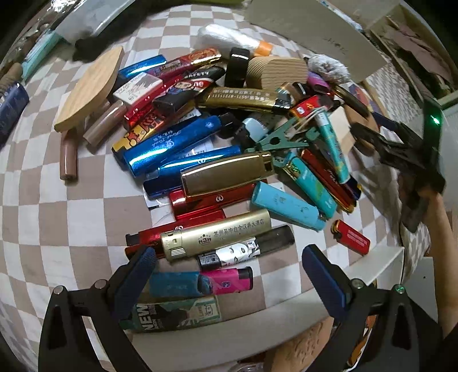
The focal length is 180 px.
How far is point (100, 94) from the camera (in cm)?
9.2
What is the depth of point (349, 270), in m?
0.15
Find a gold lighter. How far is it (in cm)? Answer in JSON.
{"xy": [217, 176], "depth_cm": 12.2}
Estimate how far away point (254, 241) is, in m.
0.13
